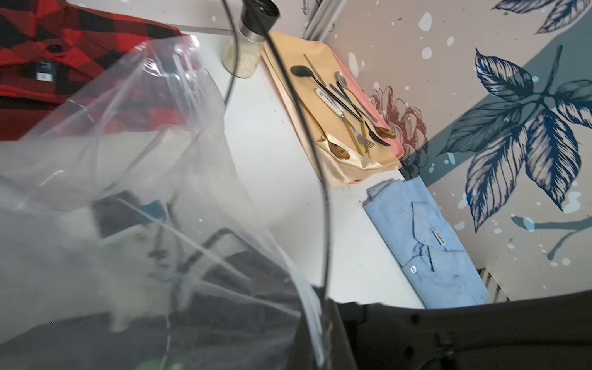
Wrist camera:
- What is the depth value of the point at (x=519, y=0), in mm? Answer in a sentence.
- The point at (x=519, y=0) is at a depth of 416 millimetres.
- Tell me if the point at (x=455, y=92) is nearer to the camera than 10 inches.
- nope
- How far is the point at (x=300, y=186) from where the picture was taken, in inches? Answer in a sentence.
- The point at (x=300, y=186) appears at a camera distance of 17.6 inches.
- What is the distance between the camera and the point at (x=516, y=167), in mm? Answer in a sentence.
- Looking through the camera, the point at (x=516, y=167) is about 499 millimetres away.
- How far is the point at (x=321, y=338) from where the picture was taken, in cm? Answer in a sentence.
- From the lens, the point at (x=321, y=338) is about 7.9 centimetres away.
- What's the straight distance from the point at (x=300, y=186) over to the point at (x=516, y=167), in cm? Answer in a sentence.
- As the crow flies, the point at (x=300, y=186) to the point at (x=516, y=167) is 45.2 centimetres.
